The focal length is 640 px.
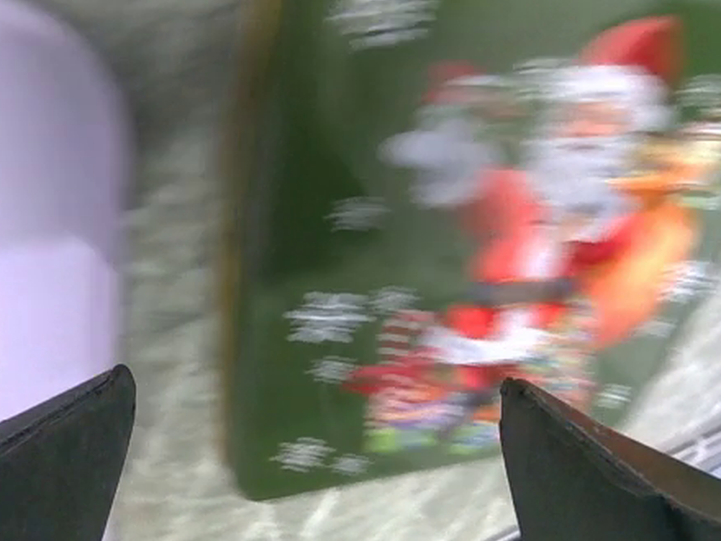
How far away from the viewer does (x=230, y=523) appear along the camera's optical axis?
28.8 cm

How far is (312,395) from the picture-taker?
182mm

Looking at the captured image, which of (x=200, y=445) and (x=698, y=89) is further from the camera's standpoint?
(x=200, y=445)

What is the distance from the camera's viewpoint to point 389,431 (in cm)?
20.3

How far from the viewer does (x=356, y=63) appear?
0.133m

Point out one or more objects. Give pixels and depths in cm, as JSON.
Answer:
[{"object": "lid", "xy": [507, 210], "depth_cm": 17.0}]

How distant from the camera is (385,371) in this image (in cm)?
18.7

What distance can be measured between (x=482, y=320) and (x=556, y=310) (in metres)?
0.028

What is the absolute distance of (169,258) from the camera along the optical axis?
0.643 feet

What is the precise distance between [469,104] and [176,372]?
0.137 m

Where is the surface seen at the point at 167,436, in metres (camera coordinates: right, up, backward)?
(-0.073, -0.063, -0.237)

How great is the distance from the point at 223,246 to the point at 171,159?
0.035 m

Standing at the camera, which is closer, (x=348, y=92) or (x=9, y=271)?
(x=348, y=92)

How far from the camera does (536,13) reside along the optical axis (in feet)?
0.462

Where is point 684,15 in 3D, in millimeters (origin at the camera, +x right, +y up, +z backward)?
(75, 59, -154)

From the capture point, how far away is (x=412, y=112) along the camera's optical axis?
14.4cm

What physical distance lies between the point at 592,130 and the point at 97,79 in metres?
0.121

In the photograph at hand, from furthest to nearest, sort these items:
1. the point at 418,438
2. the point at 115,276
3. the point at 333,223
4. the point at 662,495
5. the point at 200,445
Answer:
the point at 200,445 > the point at 418,438 > the point at 115,276 > the point at 333,223 > the point at 662,495
